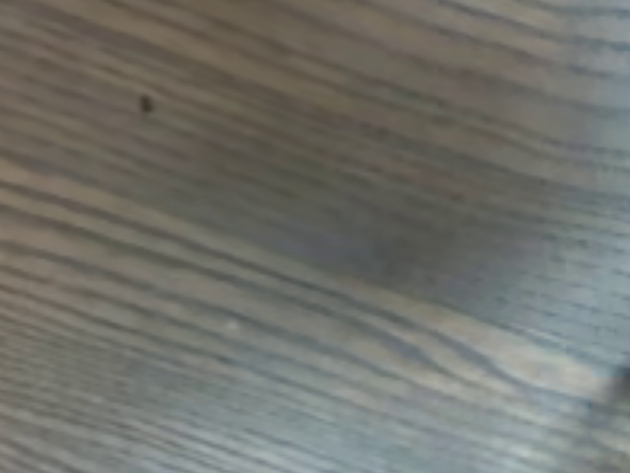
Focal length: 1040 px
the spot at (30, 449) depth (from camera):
30 centimeters.
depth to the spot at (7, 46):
27 centimeters.
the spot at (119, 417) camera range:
29 centimeters.
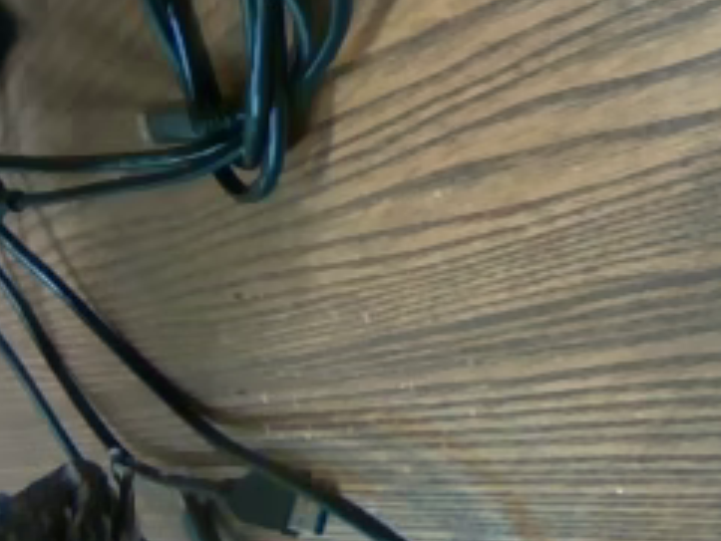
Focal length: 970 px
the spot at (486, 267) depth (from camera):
22 centimeters.
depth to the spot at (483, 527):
25 centimeters.
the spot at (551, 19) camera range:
18 centimeters.
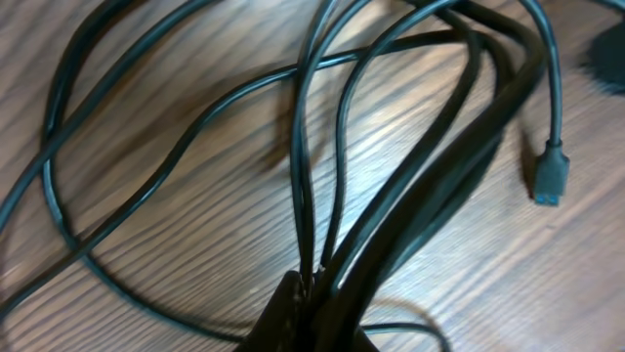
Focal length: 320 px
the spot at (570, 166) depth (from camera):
18 centimeters.
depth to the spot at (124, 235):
15 centimeters.
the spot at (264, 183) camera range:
15 centimeters.
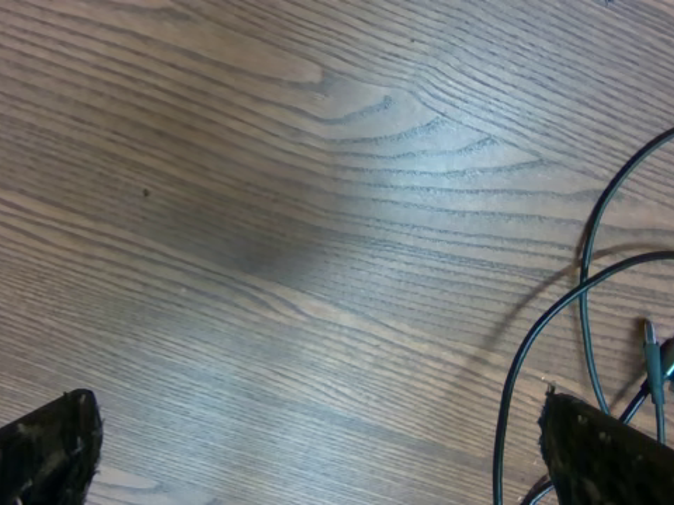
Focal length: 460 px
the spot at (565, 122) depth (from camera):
25 centimeters.
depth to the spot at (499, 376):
29 centimeters.
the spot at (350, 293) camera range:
27 centimeters.
